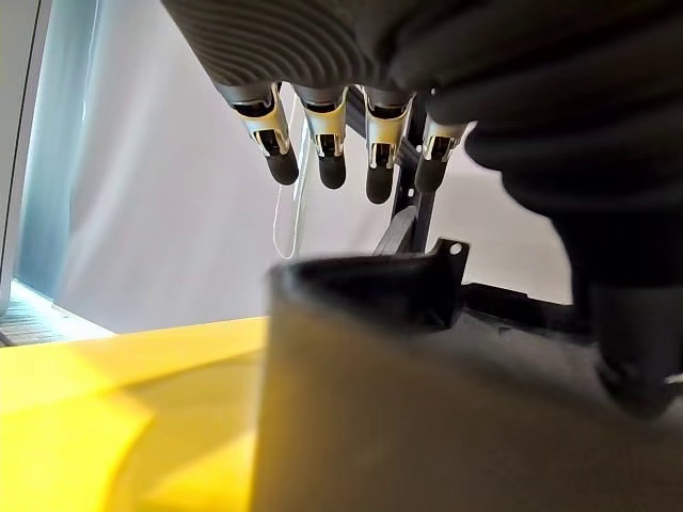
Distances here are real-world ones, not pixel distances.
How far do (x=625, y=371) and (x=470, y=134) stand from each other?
66 millimetres

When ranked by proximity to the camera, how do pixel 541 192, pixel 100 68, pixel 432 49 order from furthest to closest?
1. pixel 100 68
2. pixel 541 192
3. pixel 432 49

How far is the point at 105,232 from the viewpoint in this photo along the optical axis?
49.98 inches

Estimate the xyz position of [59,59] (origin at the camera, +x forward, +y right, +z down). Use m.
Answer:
(1.292, -1.132, -0.846)

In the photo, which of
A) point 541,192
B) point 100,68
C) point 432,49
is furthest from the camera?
point 100,68

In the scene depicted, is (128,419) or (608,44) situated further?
(128,419)

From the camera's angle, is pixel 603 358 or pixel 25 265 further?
pixel 25 265

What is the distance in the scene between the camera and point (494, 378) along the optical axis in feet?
0.234

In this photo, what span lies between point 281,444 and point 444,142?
0.473ft

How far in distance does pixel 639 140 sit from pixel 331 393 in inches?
3.39

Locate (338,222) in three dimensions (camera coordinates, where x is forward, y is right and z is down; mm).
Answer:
(911, -28, -145)

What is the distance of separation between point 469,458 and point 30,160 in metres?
1.947

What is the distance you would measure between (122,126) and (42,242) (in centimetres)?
62.8

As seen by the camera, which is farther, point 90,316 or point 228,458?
point 90,316

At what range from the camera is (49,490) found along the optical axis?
0.089m

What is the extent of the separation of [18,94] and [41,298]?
77.7 cm

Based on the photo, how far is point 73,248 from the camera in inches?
52.37

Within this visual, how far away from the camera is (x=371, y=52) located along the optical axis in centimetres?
6.8

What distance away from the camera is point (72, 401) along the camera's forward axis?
4.23 inches

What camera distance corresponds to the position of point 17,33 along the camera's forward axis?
108.7 cm

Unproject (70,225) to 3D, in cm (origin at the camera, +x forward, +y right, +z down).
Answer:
(132.9, -110.2, -19.7)

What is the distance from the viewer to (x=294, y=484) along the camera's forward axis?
75mm

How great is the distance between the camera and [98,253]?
1.285 meters
